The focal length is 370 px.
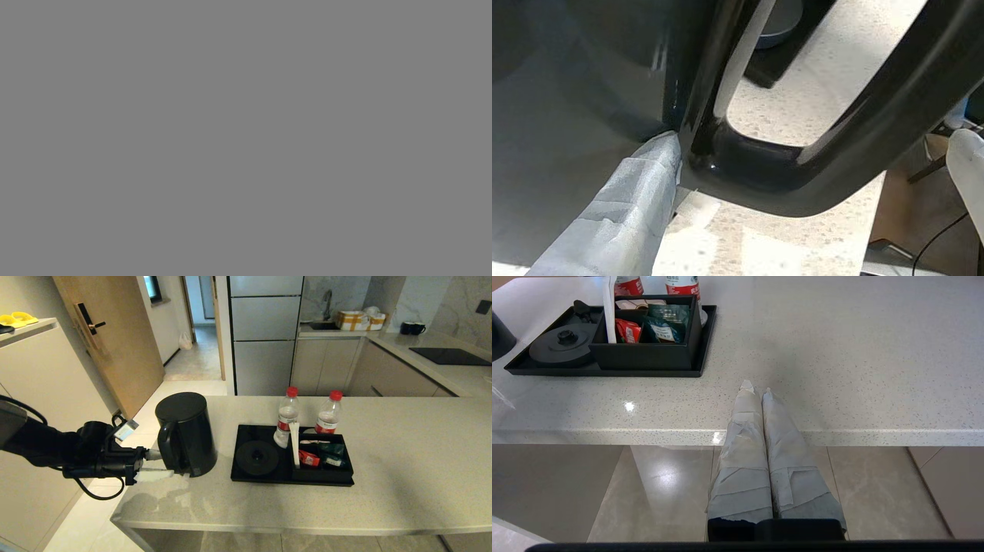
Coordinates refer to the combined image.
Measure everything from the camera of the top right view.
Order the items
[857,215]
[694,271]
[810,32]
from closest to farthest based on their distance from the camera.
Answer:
[694,271] < [857,215] < [810,32]

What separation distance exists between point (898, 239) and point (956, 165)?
1.33m

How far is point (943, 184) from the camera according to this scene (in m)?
1.51

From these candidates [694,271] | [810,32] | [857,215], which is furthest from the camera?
[810,32]

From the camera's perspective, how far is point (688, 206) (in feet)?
0.79

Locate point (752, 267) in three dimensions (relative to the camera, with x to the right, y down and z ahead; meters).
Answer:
(0.010, 0.082, 0.228)

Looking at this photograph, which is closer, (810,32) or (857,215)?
(857,215)

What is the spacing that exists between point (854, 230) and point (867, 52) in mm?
233

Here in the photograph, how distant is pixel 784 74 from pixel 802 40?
0.175 ft

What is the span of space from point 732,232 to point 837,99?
17.6cm

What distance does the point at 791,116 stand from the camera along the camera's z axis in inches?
12.33

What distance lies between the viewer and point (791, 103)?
1.062ft

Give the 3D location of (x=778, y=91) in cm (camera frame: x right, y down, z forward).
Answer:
(3.6, -4.1, 32.6)

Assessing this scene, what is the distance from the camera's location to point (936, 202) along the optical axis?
145.0cm

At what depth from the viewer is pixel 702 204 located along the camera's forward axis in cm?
24.3

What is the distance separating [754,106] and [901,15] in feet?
1.05

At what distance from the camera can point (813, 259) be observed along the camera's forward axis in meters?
0.24

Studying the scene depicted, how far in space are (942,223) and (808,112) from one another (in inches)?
54.30

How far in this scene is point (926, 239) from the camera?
1.34 meters

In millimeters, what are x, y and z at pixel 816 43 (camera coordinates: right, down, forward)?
(84, -100, 388)

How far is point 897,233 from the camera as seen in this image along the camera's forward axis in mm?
1313

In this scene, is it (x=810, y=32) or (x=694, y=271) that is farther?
(x=810, y=32)
